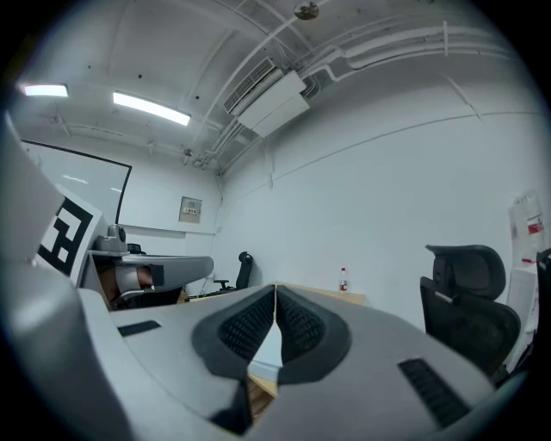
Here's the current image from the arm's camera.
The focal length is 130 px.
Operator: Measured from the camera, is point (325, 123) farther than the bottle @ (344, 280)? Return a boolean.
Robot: true
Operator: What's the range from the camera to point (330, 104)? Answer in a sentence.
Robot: Point (330, 104) is at a depth of 137.7 cm.
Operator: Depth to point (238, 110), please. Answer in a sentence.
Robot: Point (238, 110) lies at roughly 144.6 cm from the camera.
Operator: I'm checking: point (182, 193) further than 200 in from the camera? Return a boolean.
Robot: false
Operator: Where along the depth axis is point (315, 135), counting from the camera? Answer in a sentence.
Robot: Looking through the camera, point (315, 135) is about 148.8 cm away.
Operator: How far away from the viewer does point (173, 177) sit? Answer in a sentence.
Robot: The depth of point (173, 177) is 239.4 cm.
